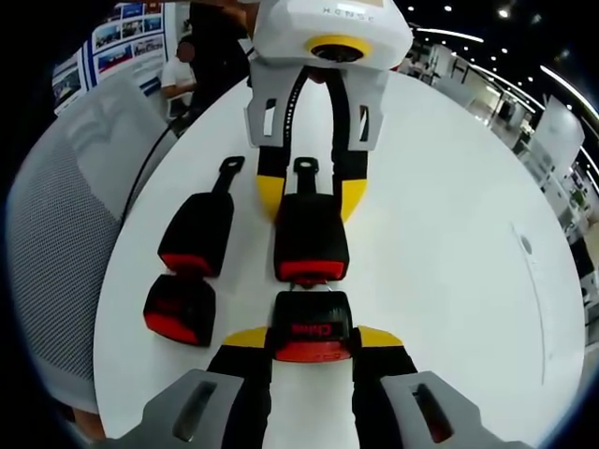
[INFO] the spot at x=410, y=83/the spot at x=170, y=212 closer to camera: the spot at x=170, y=212
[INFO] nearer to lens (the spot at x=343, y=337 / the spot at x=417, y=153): the spot at x=343, y=337
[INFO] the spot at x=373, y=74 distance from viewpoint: 4 in
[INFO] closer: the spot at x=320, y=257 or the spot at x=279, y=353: the spot at x=279, y=353
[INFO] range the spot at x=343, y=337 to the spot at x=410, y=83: 48 in
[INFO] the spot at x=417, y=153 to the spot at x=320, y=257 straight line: 11 in
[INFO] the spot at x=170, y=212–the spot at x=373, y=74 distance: 9 in
